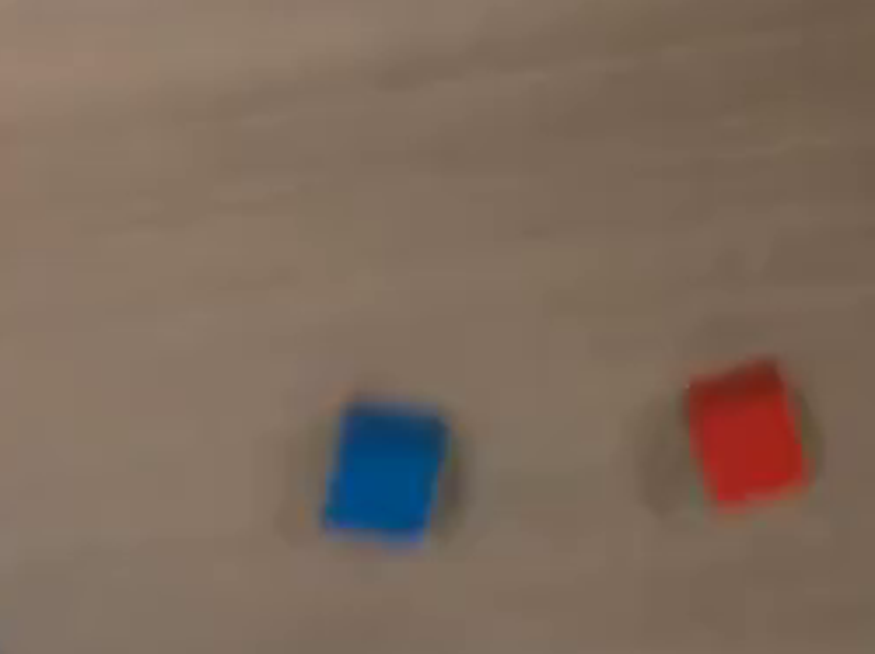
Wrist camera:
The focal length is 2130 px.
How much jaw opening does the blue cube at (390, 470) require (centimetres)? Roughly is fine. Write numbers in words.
Three centimetres.
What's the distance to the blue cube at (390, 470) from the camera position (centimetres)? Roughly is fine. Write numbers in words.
Fifty-two centimetres.
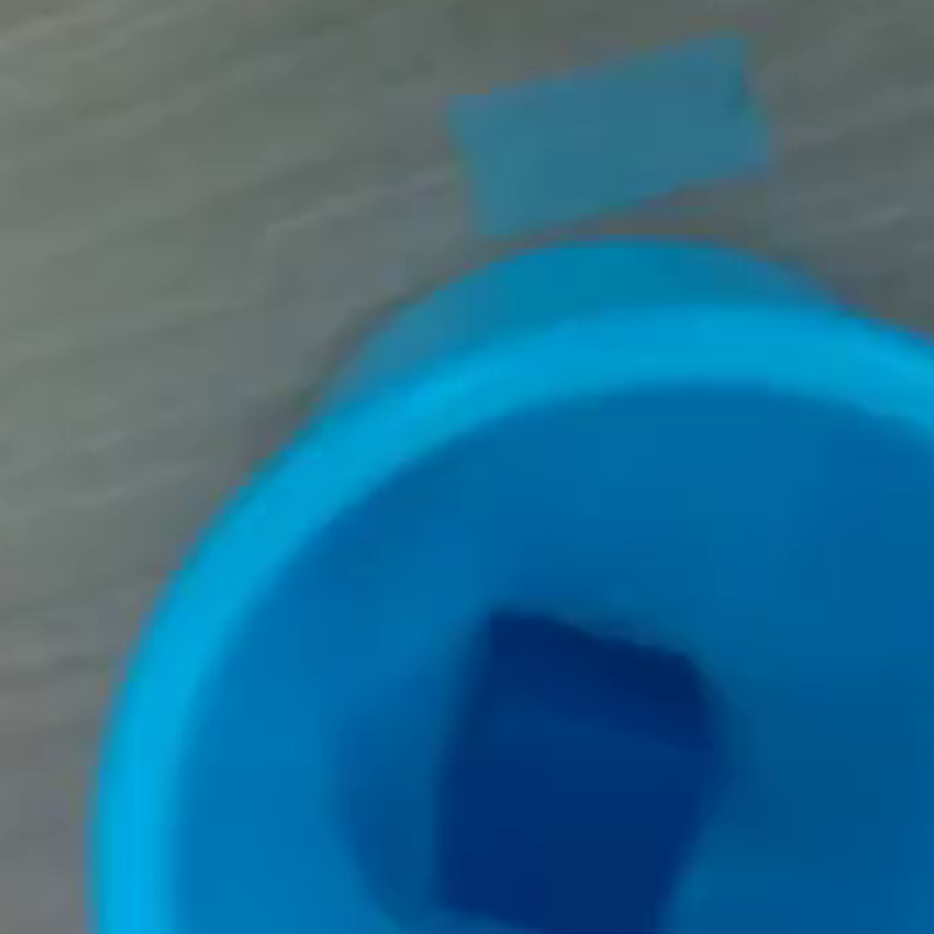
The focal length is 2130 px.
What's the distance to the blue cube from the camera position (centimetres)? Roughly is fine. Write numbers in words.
Twenty-three centimetres.
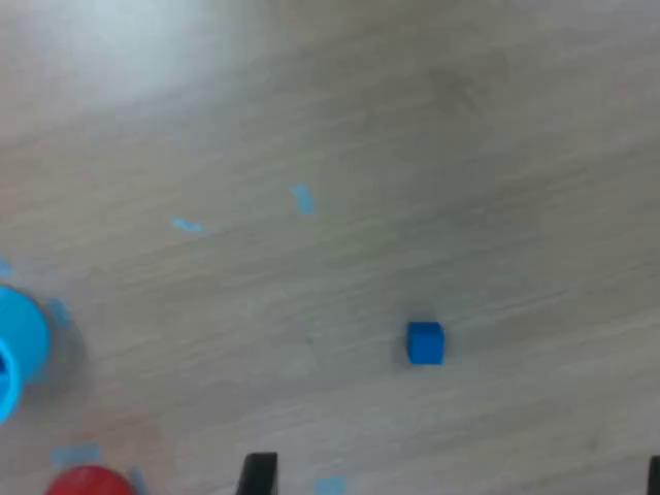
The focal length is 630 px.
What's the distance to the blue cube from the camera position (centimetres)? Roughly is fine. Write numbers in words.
Forty-nine centimetres.
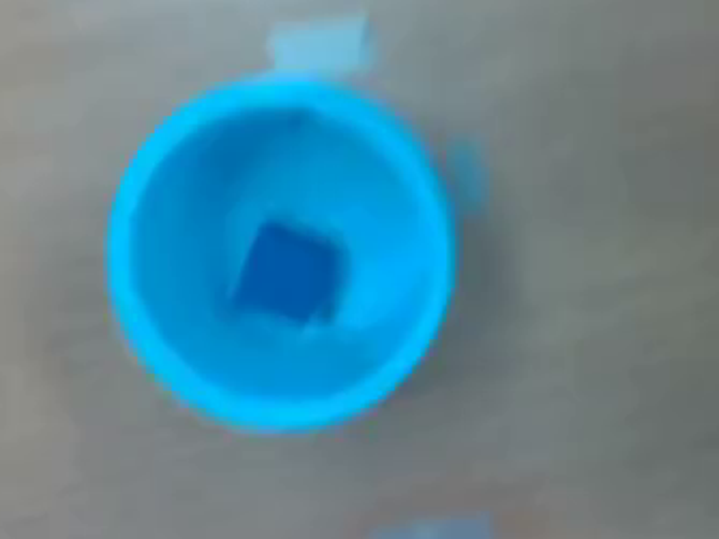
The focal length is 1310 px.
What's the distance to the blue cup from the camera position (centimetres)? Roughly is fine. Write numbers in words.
Forty-two centimetres.
